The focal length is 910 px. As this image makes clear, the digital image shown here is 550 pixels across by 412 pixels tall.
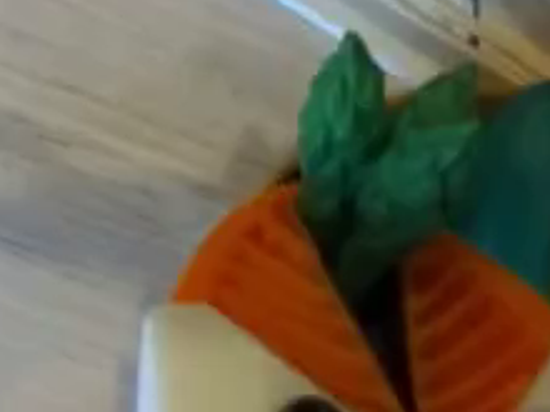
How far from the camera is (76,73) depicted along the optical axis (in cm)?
35.2

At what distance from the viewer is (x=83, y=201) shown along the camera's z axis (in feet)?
1.12

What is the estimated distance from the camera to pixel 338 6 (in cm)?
36.8

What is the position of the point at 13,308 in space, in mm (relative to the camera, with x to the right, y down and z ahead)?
(-96, 38, 326)

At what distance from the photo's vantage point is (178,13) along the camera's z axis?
0.37m

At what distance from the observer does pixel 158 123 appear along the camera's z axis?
354 mm

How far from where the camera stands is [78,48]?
355mm

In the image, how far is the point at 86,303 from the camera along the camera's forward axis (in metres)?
0.33

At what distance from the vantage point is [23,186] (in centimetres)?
33.8

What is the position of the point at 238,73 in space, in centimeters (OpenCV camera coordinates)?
(-1.5, -5.2, 36.4)

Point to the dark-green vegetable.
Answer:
[381,151]
